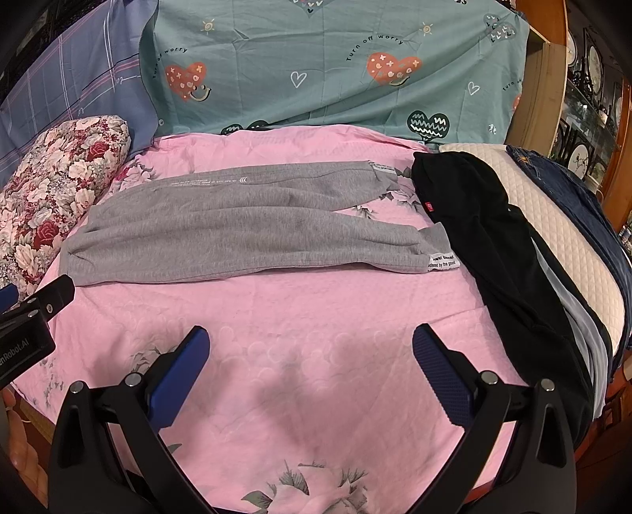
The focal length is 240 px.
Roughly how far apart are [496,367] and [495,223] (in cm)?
27.0

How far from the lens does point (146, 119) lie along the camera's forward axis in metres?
0.512

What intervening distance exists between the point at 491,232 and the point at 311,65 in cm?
58.9

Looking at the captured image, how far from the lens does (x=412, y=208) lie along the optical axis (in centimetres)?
46.3

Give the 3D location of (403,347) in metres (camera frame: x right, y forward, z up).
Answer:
(0.107, 0.262, -0.104)

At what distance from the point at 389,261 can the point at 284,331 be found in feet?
0.574

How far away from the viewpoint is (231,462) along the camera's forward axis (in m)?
0.155

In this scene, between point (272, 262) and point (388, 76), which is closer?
point (272, 262)

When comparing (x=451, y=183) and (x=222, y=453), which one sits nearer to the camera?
(x=222, y=453)

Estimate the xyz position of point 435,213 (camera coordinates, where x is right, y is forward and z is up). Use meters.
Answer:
(0.239, 0.429, 0.088)

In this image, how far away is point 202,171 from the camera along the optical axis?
0.503 meters

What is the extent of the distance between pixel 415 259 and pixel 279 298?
20.4 cm

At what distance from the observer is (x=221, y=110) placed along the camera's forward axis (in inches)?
23.33

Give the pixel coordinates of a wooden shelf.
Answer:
[593, 98]

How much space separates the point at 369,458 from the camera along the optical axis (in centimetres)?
16.6

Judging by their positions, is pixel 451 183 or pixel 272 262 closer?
pixel 272 262

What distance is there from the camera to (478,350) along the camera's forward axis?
0.254 meters

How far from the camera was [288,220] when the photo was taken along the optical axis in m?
0.362
